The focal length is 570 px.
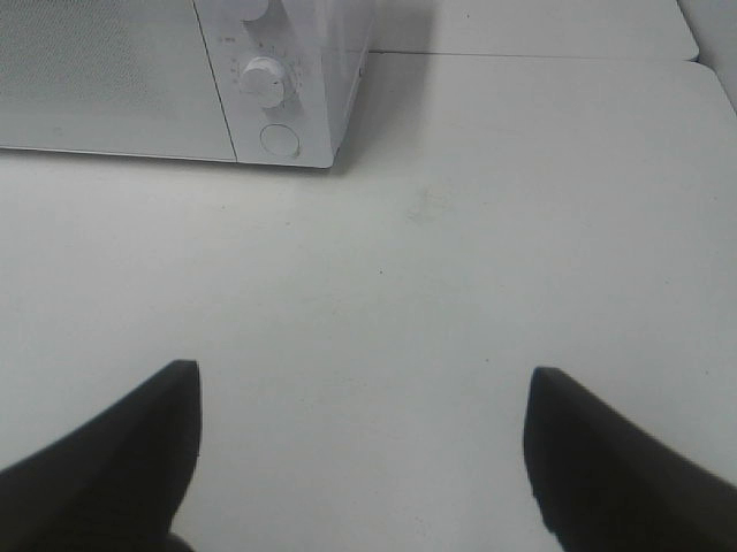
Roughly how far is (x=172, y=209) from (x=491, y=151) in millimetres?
304

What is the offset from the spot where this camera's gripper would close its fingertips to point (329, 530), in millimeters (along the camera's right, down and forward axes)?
(-23, 126, 210)

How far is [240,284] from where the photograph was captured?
45.8cm

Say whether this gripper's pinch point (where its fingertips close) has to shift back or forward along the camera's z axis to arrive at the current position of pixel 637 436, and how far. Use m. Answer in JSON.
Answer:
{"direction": "back", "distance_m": 0.027}

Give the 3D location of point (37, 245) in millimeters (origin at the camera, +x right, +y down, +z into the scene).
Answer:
(-286, -8, 500)

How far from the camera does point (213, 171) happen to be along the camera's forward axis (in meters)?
0.557

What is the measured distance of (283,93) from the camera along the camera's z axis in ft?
1.509

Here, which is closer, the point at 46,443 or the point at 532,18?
the point at 46,443

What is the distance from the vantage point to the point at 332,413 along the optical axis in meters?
0.379

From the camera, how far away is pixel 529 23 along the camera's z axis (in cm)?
71.8

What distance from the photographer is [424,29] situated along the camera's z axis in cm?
72.2

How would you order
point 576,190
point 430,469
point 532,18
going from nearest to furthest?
1. point 430,469
2. point 576,190
3. point 532,18

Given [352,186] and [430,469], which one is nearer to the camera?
[430,469]

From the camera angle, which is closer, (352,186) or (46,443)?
(46,443)

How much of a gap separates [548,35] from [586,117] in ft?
0.554

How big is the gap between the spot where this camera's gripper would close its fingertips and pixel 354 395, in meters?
0.274

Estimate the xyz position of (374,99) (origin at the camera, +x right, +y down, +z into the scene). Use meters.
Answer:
(0.006, -0.169, 0.625)

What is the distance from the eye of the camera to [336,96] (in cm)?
51.2

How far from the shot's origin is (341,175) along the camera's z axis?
0.544m

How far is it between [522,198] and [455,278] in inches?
4.43

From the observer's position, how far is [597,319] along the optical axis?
1.374 ft

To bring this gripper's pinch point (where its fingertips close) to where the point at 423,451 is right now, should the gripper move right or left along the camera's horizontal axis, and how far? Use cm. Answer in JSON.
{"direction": "right", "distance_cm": 3.3}

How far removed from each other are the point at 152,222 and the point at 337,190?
167mm

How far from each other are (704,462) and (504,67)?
46.0 centimetres

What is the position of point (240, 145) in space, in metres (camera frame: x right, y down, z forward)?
(-0.118, -0.100, 0.524)

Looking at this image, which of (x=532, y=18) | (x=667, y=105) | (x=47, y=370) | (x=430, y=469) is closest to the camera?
(x=430, y=469)

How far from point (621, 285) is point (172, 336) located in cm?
33.8
